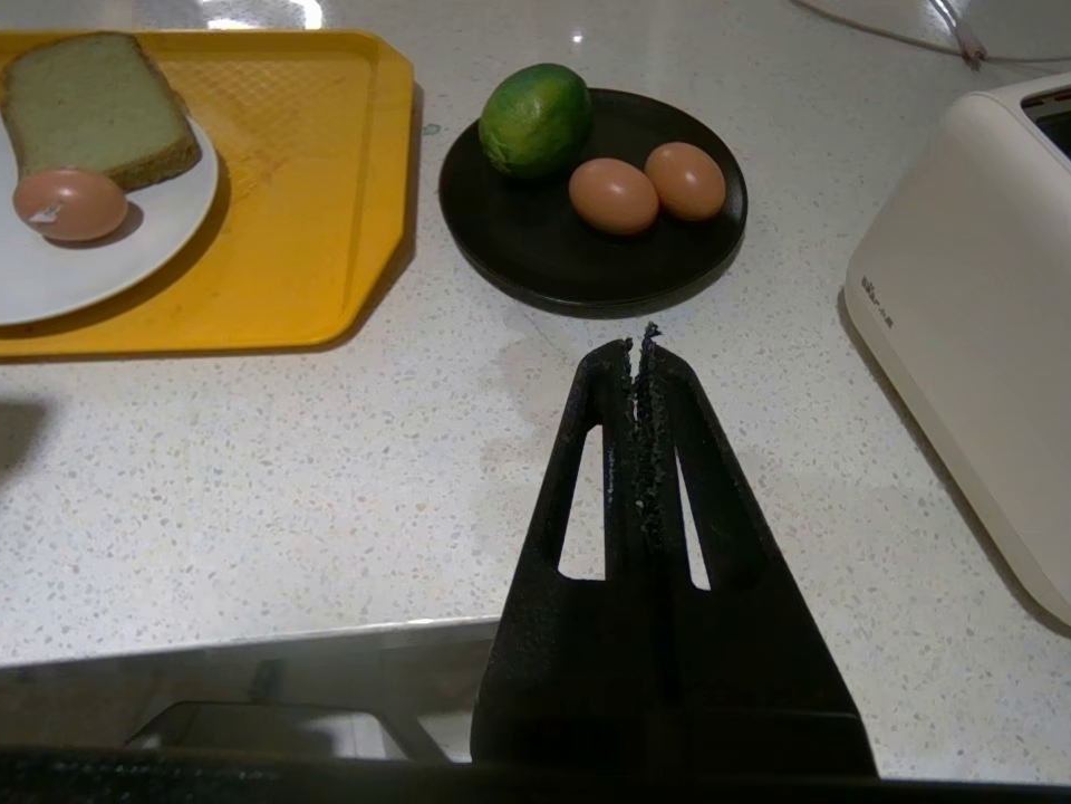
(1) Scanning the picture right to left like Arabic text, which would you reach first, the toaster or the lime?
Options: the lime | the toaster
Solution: the toaster
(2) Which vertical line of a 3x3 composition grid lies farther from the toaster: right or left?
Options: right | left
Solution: left
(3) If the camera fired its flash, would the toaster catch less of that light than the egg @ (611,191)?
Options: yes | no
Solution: no
